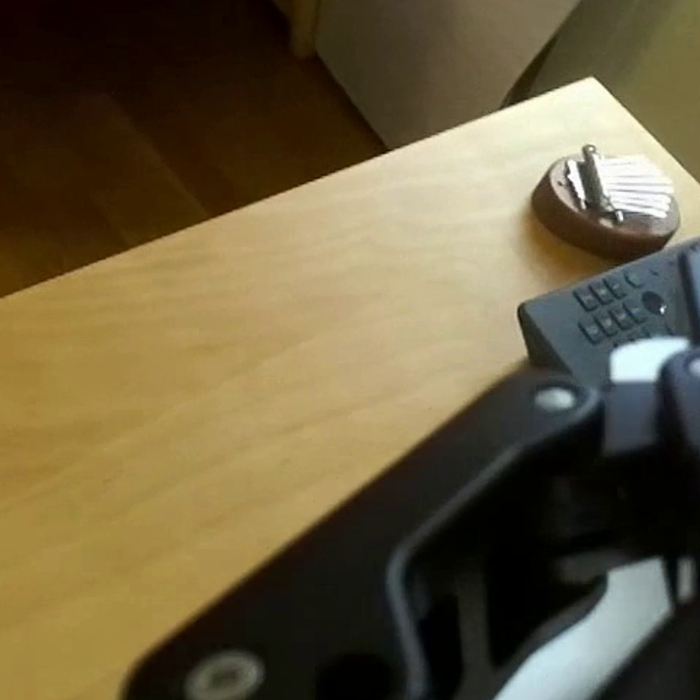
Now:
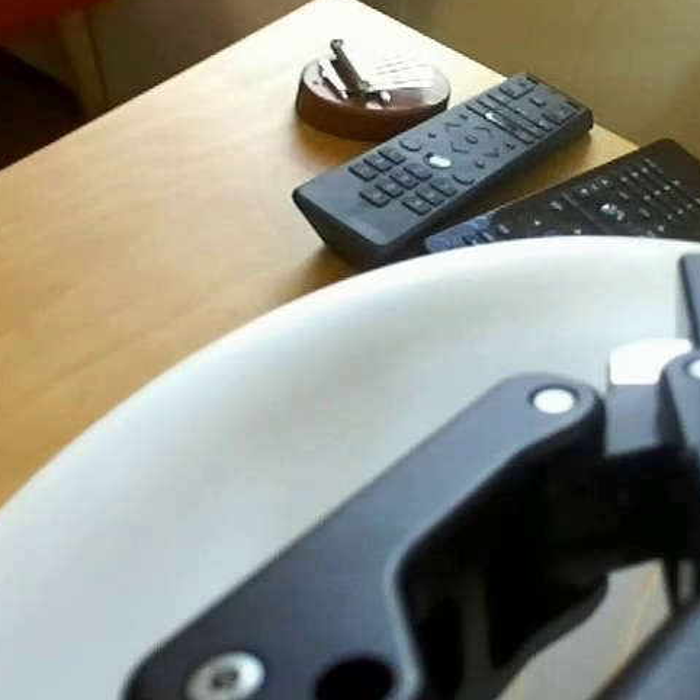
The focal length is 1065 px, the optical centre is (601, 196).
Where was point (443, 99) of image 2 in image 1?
[671, 232]
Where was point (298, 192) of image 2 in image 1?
[523, 307]
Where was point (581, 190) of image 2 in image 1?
out of view
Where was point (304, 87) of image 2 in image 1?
[546, 184]
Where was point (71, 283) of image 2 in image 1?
[301, 338]
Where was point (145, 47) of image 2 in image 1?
[364, 4]
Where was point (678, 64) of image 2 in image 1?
out of view
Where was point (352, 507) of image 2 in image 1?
on the gripper
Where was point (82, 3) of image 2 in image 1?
out of view
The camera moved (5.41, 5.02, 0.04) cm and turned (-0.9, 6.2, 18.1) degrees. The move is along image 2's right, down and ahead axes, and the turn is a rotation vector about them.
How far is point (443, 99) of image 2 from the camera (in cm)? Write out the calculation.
Same point in image 1: (671, 232)
Lens distortion: small
Without the rotation = (671, 232) rotated by (0.9, -6.2, -18.1) degrees = (563, 210)
Disparity in x = 563 - 443 = 120 px
Pixels from centre = 563 - 601 = -38 px
Depth = (focal length * move right - pixels from centre * move ahead) / disparity = (1065 * 5.41 - (-38) * 0.04) / 120 = (5761.65 - (-1.52)) / 120 = 5763.17 / 120 = 48.0 cm
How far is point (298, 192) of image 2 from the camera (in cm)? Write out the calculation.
Same point in image 1: (523, 307)
Lens distortion: small
Without the rotation = (523, 307) rotated by (0.9, -6.2, -18.1) degrees = (444, 329)
Disparity in x = 444 - 298 = 146 px
Pixels from centre = 444 - 601 = -157 px
Depth = (focal length * move right - pixels from centre * move ahead) / disparity = (1065 * 5.41 - (-157) * 0.04) / 146 = (5761.65 - (-6.28)) / 146 = 5767.93 / 146 = 39.5 cm
